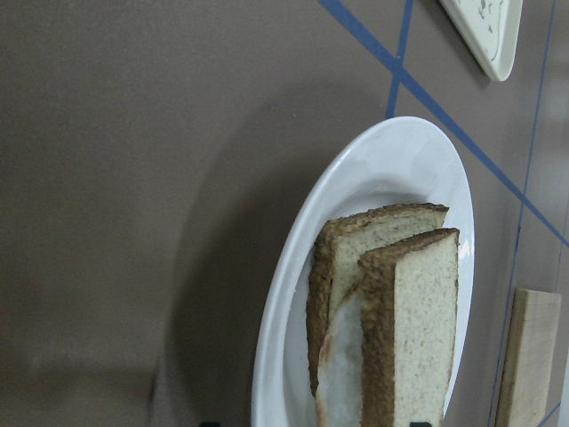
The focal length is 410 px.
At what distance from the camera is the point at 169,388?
6.19 inches

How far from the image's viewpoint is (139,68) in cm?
13.8

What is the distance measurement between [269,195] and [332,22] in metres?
0.097

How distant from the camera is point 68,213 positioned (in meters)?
0.126

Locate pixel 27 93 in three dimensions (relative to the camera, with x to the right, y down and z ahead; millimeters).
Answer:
(-72, -34, 115)

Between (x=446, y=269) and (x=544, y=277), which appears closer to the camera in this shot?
(x=446, y=269)

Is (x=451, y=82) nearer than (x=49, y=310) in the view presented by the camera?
No

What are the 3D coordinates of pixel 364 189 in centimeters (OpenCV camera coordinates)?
(3.9, -1.3, 20.4)

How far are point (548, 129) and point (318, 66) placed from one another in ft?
1.787

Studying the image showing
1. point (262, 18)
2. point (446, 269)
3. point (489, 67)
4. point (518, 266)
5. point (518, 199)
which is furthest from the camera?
point (518, 266)

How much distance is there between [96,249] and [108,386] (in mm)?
47

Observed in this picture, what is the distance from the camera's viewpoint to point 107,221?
13.5cm

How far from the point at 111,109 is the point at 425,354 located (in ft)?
0.599

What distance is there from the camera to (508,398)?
1.847ft

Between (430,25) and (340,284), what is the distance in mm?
212

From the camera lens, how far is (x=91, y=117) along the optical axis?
128mm

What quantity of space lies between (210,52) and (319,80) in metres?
0.068

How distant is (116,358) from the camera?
14.1 cm

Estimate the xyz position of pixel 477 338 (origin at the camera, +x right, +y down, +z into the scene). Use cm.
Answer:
(21.3, 13.6, 45.7)

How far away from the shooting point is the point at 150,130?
0.143m

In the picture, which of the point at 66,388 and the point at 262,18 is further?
the point at 262,18

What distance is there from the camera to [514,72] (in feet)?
1.481

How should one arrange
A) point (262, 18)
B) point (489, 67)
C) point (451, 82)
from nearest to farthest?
point (262, 18)
point (451, 82)
point (489, 67)
